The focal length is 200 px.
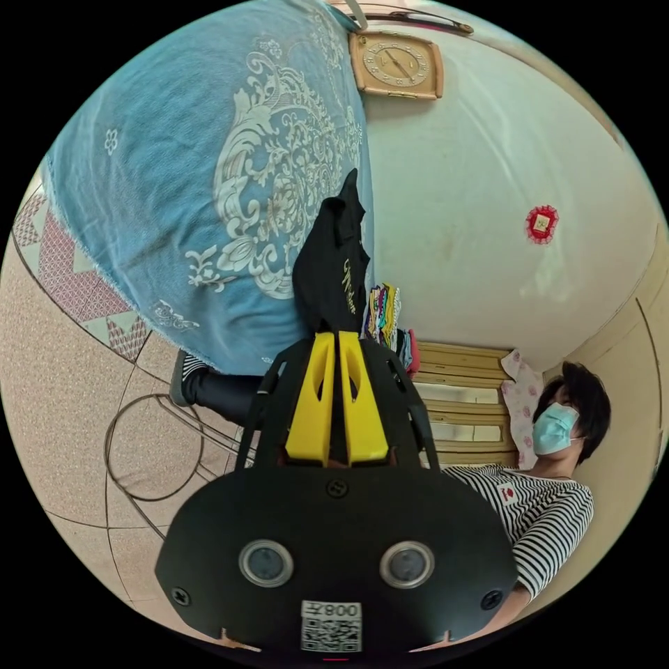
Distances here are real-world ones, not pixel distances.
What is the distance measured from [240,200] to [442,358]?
9.789ft

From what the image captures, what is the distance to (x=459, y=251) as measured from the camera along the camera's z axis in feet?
4.870

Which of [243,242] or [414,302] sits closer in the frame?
[243,242]

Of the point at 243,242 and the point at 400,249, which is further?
the point at 400,249

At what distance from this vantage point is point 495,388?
2237mm

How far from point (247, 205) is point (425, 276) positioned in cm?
201.1

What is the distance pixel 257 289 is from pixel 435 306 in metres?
2.344

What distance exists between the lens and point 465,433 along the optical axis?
6.867 ft

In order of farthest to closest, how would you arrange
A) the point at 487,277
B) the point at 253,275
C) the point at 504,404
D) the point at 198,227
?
the point at 504,404
the point at 487,277
the point at 253,275
the point at 198,227

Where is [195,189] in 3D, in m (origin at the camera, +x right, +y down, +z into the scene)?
(-0.144, -0.154, 0.132)

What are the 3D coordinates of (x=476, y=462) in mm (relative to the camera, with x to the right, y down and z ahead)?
(1826, 1592, 1868)

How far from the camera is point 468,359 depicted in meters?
2.525

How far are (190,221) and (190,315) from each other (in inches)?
8.60

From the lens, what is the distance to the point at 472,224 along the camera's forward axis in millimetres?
1222

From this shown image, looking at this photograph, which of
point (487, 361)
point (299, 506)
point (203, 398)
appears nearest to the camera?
point (299, 506)

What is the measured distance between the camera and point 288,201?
0.281 metres

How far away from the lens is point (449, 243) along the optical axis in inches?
57.18

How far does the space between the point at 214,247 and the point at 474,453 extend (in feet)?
10.046

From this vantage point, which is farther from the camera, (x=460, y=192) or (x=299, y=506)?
(x=460, y=192)

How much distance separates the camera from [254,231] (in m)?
0.218

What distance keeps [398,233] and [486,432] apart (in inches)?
105.47

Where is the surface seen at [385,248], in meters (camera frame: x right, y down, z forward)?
(0.455, -0.849, 1.673)

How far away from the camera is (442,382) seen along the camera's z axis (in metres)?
2.445
